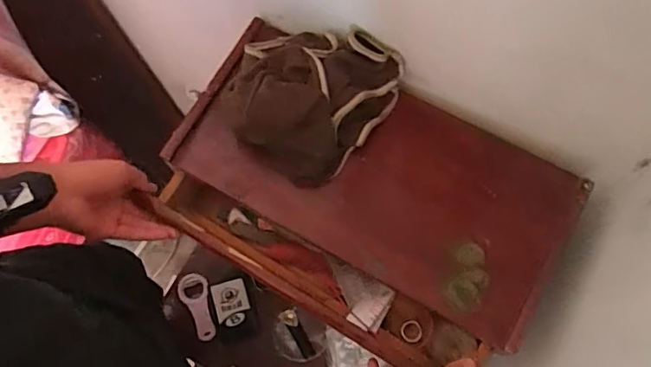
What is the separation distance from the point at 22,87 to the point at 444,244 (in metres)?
0.734

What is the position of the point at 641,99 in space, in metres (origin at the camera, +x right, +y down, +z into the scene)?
(0.288, -0.077, 0.495)

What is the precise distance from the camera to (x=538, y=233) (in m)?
0.555

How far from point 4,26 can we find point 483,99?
2.551 feet

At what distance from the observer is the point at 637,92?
1.612 ft

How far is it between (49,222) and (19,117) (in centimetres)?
47.7

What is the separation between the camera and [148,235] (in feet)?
1.912

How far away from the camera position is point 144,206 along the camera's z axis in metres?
0.591

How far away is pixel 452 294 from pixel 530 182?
14.5 centimetres

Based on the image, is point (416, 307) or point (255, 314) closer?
point (416, 307)

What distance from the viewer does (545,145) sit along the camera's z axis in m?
0.595

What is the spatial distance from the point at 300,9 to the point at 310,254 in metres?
0.272

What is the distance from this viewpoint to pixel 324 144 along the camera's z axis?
1.806 feet

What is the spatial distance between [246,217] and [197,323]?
25.5cm

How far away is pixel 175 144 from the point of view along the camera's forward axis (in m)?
0.596

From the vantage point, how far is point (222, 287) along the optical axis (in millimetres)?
805

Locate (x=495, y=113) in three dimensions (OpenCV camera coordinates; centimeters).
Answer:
(18.5, -7.6, 59.1)

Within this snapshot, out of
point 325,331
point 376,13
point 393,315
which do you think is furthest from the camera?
point 325,331

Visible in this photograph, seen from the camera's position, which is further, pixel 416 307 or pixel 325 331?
pixel 325 331

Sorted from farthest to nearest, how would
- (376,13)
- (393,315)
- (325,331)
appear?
1. (325,331)
2. (393,315)
3. (376,13)

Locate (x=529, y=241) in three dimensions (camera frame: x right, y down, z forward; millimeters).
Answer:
(208, 59, 554)

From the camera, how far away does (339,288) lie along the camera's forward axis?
60.2 cm
